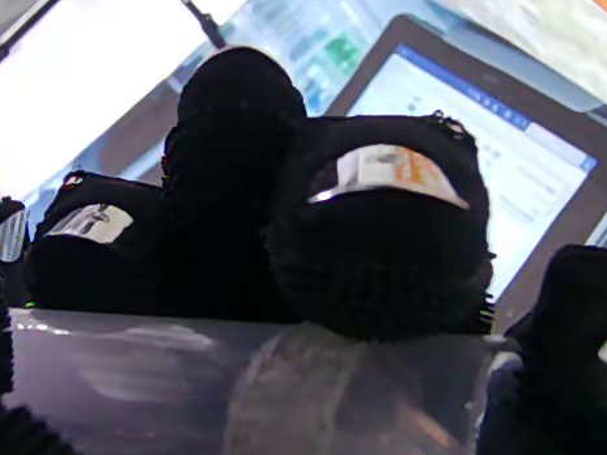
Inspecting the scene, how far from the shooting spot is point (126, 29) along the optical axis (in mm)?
1347

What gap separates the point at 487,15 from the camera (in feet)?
2.407

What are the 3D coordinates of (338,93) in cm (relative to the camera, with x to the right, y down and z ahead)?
(4.3, -18.3, 99.0)

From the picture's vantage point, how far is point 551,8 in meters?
0.565

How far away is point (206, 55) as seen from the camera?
1.158 m

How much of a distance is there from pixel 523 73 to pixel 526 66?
1.0 centimetres

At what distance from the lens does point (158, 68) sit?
3.969 feet

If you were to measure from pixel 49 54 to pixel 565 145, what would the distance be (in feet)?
3.614

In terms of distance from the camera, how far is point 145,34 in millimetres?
1297

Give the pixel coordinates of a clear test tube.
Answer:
[276,445]

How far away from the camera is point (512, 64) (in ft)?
2.884

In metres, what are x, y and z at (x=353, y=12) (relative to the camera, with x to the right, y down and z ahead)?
(0.069, -0.314, 1.058)

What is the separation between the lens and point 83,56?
1.379 meters
